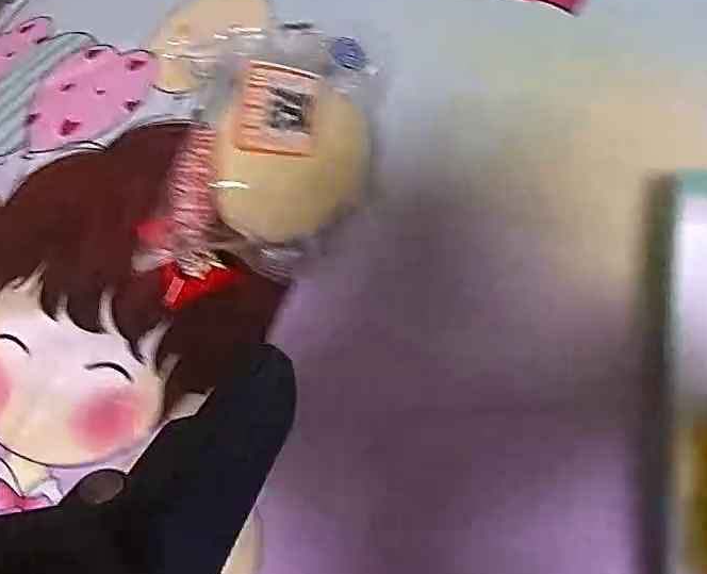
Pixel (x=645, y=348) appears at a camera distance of nineteen centimetres.
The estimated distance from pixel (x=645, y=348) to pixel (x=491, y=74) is thirteen centimetres.
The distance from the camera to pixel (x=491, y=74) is twenty-five centimetres.
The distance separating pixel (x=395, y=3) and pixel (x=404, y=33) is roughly two centimetres.
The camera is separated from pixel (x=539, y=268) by twenty-one centimetres.
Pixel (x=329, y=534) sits nineteen centimetres from the camera.
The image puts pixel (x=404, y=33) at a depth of twenty-six centimetres.
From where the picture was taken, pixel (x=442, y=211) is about twenty-three centimetres away.
